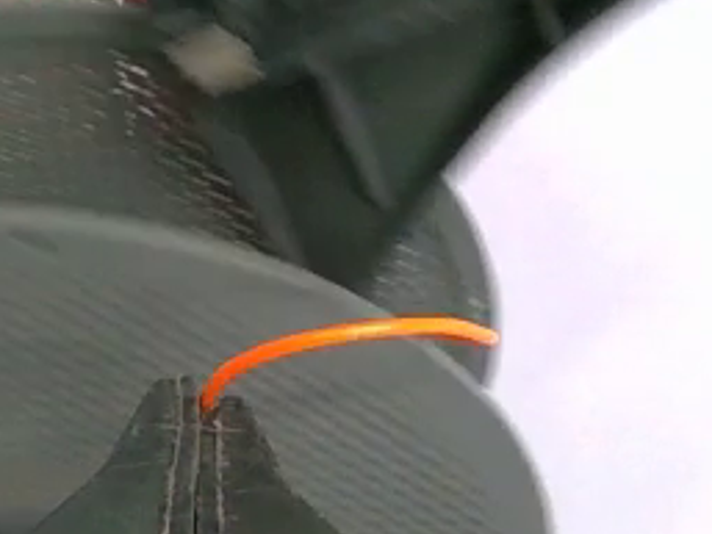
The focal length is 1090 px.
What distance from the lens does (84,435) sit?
0.18 metres

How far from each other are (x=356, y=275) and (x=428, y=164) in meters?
0.03

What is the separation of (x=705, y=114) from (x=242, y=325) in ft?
1.72

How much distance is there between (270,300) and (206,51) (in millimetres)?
39

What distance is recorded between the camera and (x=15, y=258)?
15.1cm

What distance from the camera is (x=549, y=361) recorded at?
2.249ft

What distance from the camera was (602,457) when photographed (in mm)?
657

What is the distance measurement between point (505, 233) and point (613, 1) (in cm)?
53.2

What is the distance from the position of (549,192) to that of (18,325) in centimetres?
56.4

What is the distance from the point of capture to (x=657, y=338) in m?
0.64

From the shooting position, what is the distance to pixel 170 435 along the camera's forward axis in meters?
0.12

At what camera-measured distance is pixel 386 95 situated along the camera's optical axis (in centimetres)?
19.9

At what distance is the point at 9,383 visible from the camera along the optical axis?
16.9 centimetres

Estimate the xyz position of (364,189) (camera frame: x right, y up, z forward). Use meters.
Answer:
(0.001, 0.015, 0.214)

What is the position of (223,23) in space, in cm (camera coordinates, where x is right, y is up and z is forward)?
(-2.0, 3.6, 15.9)

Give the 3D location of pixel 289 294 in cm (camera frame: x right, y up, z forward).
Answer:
(-1.0, -0.4, 16.0)

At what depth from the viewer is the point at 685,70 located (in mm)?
643
